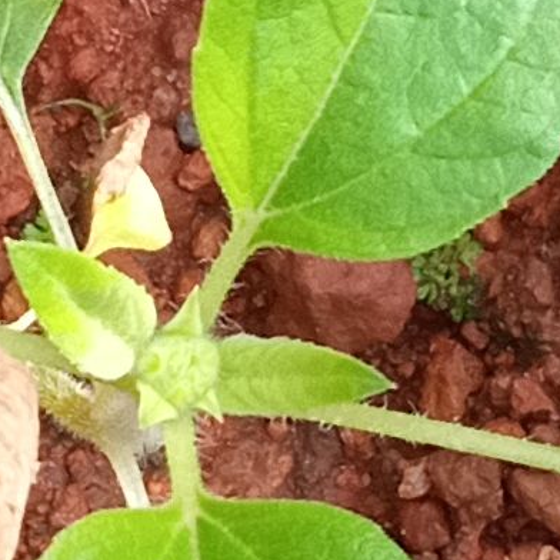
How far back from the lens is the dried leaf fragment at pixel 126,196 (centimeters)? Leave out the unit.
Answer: 25.3
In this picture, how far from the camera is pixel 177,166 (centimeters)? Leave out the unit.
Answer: 29.3
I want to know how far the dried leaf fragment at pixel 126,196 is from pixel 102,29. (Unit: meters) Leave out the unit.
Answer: 0.043
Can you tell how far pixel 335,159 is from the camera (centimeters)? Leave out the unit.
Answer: 21.5
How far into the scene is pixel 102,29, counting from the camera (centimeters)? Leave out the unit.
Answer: 28.9
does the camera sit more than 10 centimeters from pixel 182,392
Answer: Yep.
